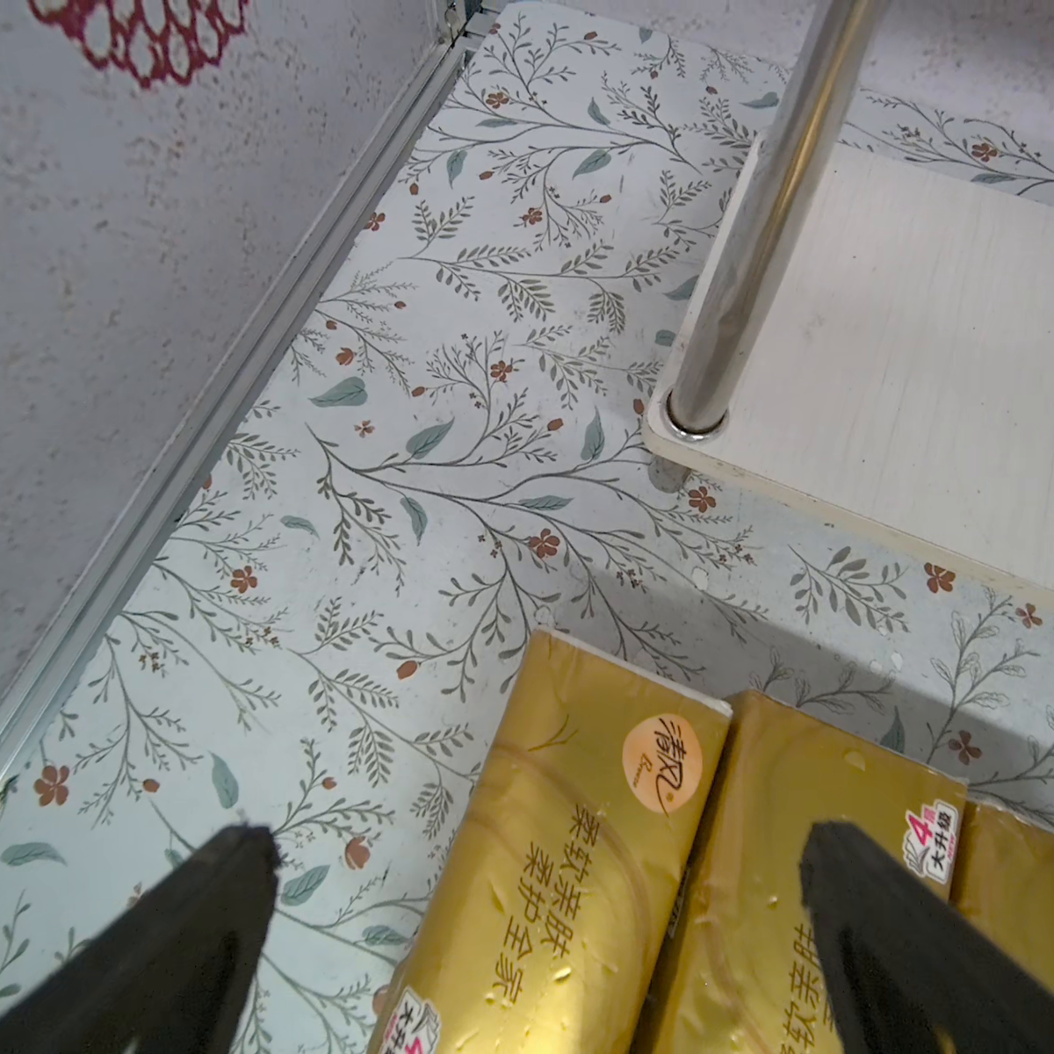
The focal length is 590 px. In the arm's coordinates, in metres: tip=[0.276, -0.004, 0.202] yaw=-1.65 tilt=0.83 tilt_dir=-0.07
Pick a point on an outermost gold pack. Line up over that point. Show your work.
Outermost gold pack: at (527, 968)
Going straight down, the gripper lands at: (557, 805)
Offset right in the picture: about -0.009 m
Offset up in the picture: about -0.045 m
Picture right, in the arm's axes = (cos(yaw), sin(yaw)) = (cos(-1.65), sin(-1.65)) = (-0.079, -0.997)
Picture up, in the arm's axes = (-sin(yaw), cos(yaw)) = (0.997, -0.079)
Move = offset right * picture right + offset up * picture up = -0.009 * (-0.079, -0.997) + (-0.045) * (0.997, -0.079) = (-0.044, 0.013) m
New position = tip + move = (0.276, -0.004) + (-0.044, 0.013) = (0.232, 0.009) m
Length of the move = sqrt((-0.044)^2 + 0.013^2) = 0.046 m
Lined up already (within 0.02 m)? 0.046 >= 0.02, so no
